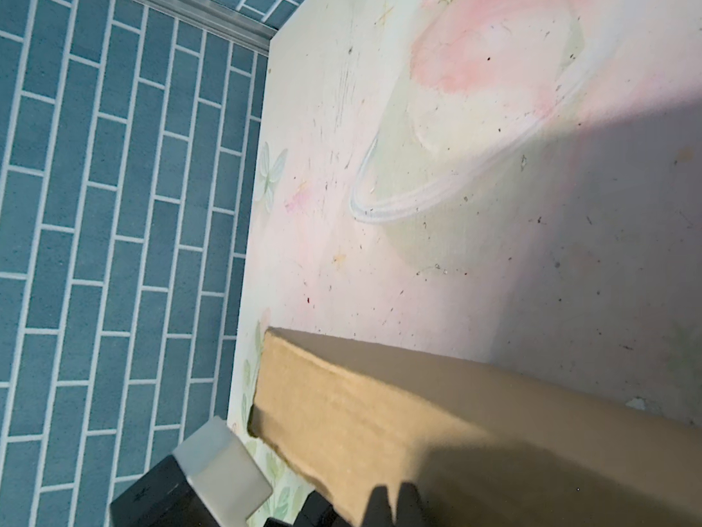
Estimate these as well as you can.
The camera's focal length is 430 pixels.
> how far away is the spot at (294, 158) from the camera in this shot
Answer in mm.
554 millimeters
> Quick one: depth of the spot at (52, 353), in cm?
60.7 centimeters
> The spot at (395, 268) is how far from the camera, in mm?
345 millimeters
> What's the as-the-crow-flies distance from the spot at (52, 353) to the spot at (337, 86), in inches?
19.4 inches
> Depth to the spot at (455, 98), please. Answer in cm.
30.8 centimeters
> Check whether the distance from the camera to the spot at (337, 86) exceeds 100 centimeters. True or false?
false
